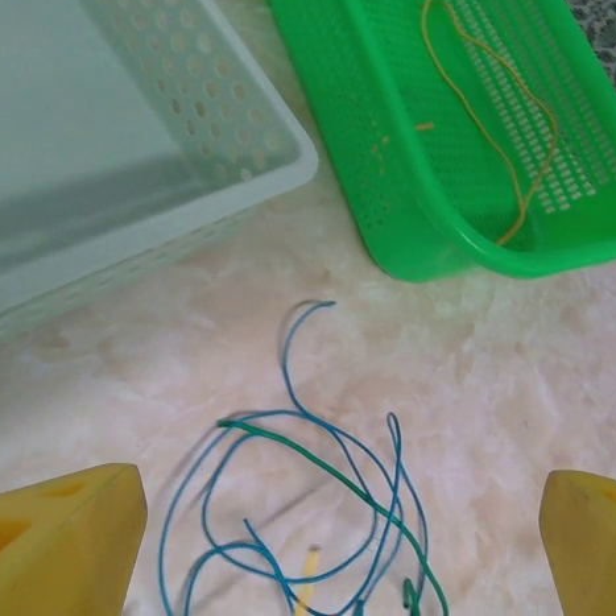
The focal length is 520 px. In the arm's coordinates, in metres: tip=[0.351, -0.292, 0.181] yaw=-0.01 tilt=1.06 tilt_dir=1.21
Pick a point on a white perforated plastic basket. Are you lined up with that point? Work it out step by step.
White perforated plastic basket: at (106, 120)
Going straight down, the gripper lands at: (137, 543)
Offset right in the image ≈ -0.059 m
Offset up in the image ≈ 0.206 m
Image right, in the arm's axes = (cos(yaw), sin(yaw)) = (cos(-0.01), sin(-0.01)) = (1.000, -0.010)
Image up, in the arm's axes = (-sin(yaw), cos(yaw)) = (0.010, 1.000)
Move = offset right * image right + offset up * image up = -0.059 * (1.000, -0.010) + 0.206 * (0.010, 1.000) = (-0.057, 0.207) m
Target = tip + move = (0.351, -0.292) + (-0.057, 0.207) = (0.294, -0.085) m
Length of the move = sqrt((-0.057)^2 + 0.207^2) = 0.215 m
Lined up (within 0.02 m)? 0.215 >= 0.02, so no
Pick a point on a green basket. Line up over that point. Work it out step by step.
Green basket: at (431, 194)
Going straight down, the gripper lands at: (137, 543)
Offset right in the image ≈ 0.084 m
Offset up in the image ≈ 0.152 m
Image right, in the arm's axes = (cos(yaw), sin(yaw)) = (cos(-0.01), sin(-0.01)) = (1.000, -0.010)
Image up, in the arm's axes = (-sin(yaw), cos(yaw)) = (0.010, 1.000)
Move = offset right * image right + offset up * image up = 0.084 * (1.000, -0.010) + 0.152 * (0.010, 1.000) = (0.086, 0.151) m
Target = tip + move = (0.351, -0.292) + (0.086, 0.151) = (0.437, -0.141) m
Length of the move = sqrt(0.086^2 + 0.151^2) = 0.174 m
Lined up before the move (within 0.02 m)? 0.174 >= 0.02, so no
